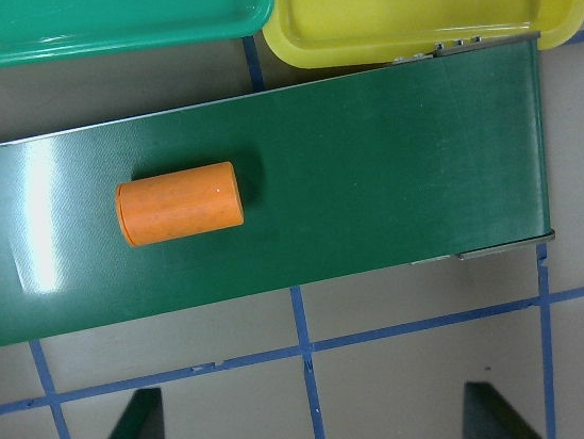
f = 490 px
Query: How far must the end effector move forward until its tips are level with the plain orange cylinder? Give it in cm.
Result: ~17.6 cm.
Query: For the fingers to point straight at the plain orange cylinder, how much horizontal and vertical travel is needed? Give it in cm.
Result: Left: 6.8 cm and up: 4.9 cm.
